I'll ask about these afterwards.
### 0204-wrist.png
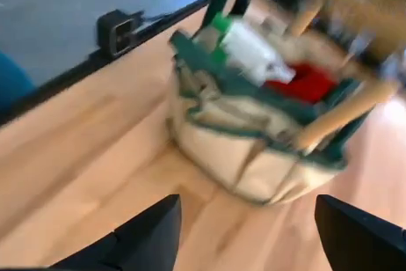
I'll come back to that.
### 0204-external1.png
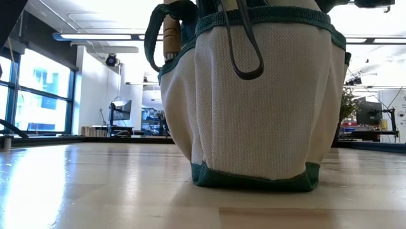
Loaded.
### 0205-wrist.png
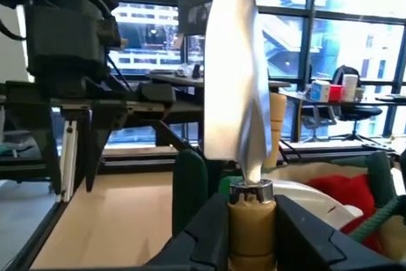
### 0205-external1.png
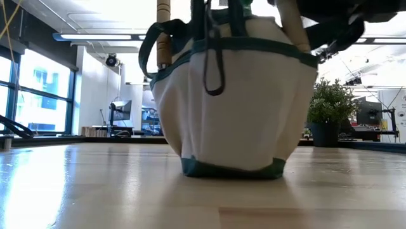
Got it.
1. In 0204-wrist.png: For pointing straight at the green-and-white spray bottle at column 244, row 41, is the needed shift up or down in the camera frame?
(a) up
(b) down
a
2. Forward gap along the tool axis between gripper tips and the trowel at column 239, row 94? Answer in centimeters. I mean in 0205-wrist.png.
0.6 centimetres
